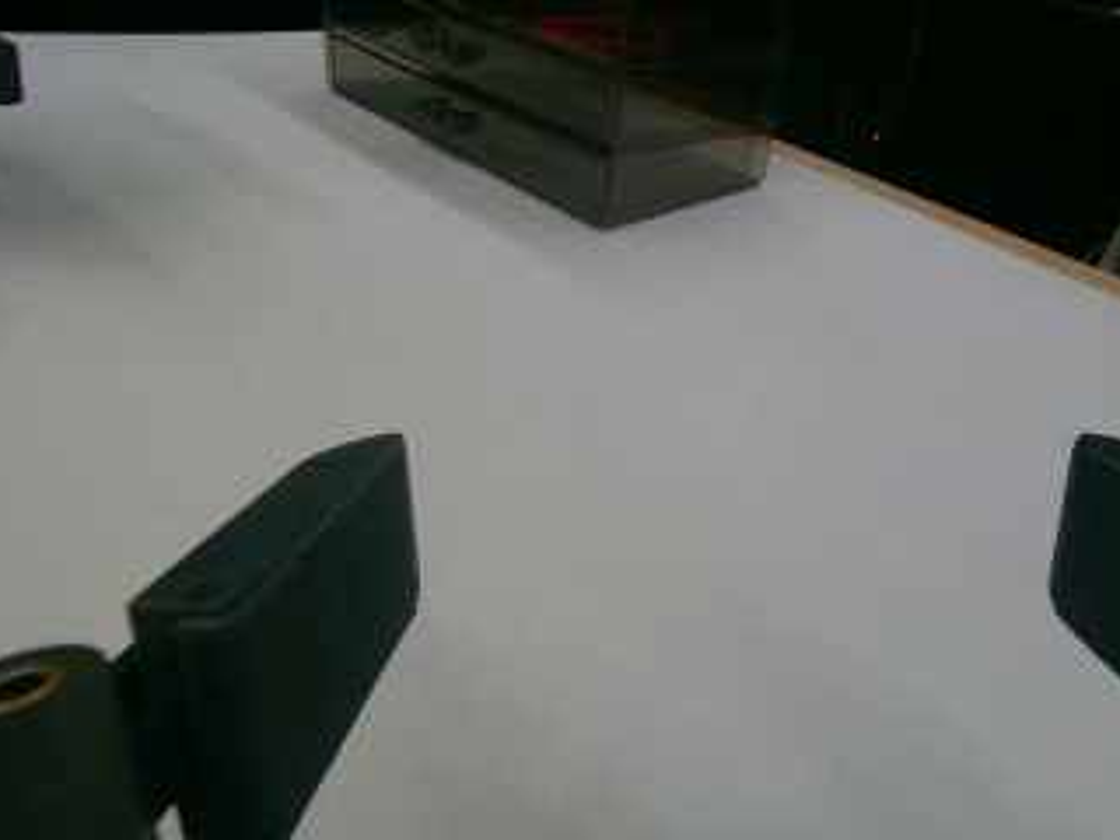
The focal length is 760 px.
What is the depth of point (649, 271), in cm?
32.9
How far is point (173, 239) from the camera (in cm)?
28.2
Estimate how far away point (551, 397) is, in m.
0.242
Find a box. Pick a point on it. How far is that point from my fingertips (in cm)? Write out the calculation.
Where the fingertips would meet: pixel (727, 464), depth ≈ 11.2 cm
Box: pixel (575, 89), depth ≈ 33.1 cm
Ahead = object depth - fingertip depth = 33.1 - 11.2 = 21.9 cm
Right of the fingertips ≈ -4.9 cm
Down from the fingertips ≈ -15.1 cm
Distance = √(ahead² + right² + down²) = √(21.9² + (-4.9)² + (-15.1)²) = 27.0 cm
